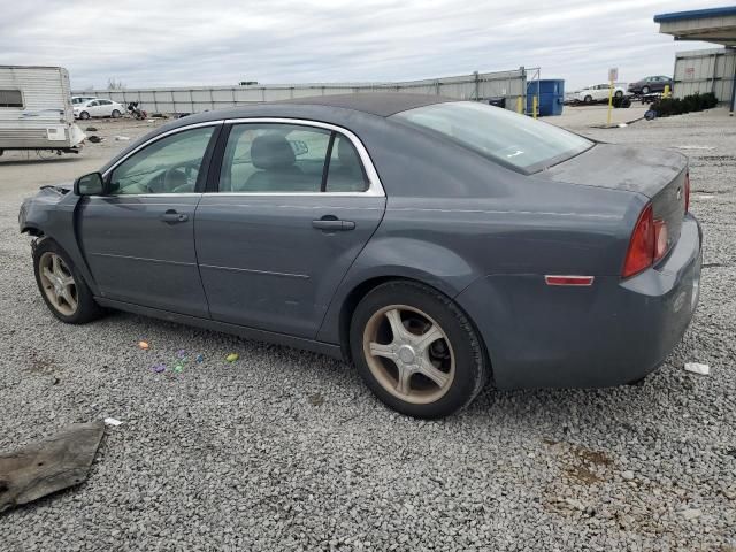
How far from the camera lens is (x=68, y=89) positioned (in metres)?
18.9

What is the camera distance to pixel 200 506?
8.61 feet

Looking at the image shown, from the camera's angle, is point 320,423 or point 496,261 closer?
point 496,261

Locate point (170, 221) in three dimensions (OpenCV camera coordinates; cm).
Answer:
(-121, -33, 379)

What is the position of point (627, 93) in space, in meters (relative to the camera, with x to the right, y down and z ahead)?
(22.38, -15.73, 53.50)

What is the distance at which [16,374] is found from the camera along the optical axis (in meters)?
4.00

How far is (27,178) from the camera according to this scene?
15.6m

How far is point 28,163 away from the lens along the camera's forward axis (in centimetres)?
1972

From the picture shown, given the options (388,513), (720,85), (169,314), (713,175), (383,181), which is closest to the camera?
(388,513)

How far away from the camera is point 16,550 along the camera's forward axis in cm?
244

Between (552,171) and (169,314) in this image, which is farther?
(169,314)

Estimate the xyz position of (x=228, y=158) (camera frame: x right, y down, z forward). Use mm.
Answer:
(-835, -705, 3705)

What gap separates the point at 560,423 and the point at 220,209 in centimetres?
219

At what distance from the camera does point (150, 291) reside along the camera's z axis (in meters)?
4.12

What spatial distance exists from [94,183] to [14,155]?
73.3 feet

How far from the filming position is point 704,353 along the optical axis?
3662 millimetres

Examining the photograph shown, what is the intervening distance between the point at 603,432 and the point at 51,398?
3.06m

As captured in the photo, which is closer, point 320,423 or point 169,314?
point 320,423

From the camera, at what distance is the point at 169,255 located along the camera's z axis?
12.7 ft

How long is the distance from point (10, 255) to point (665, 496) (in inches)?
291

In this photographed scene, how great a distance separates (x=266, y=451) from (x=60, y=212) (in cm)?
266

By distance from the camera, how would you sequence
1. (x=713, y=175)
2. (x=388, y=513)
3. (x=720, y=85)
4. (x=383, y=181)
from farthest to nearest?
(x=720, y=85)
(x=713, y=175)
(x=383, y=181)
(x=388, y=513)

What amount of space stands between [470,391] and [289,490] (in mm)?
947
